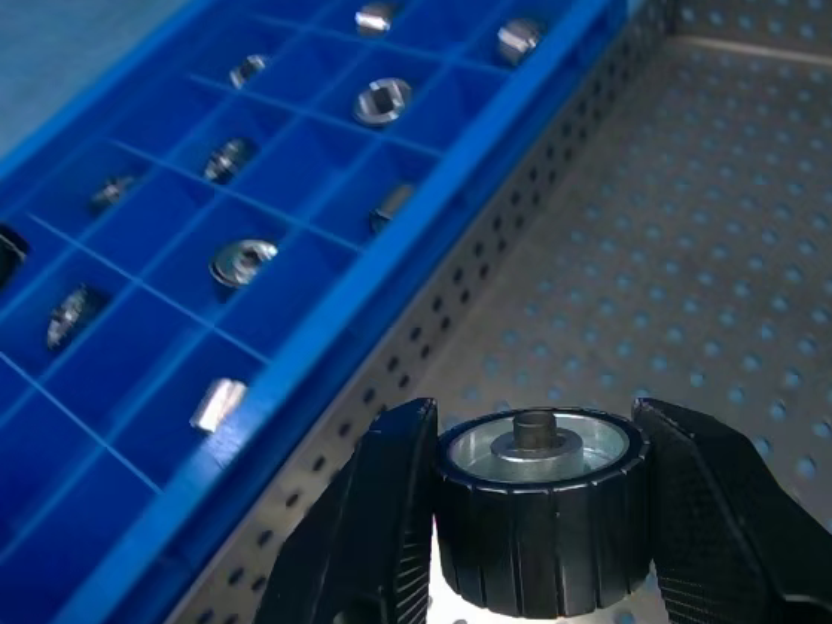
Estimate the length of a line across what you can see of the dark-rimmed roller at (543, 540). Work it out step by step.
Actual size ≈ 3.2 cm
Edge pixels: (543, 408), (543, 618)
Apparent size = 618 - 408 = 210 px
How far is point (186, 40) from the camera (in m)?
0.361
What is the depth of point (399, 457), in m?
0.075
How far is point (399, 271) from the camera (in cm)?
23.5
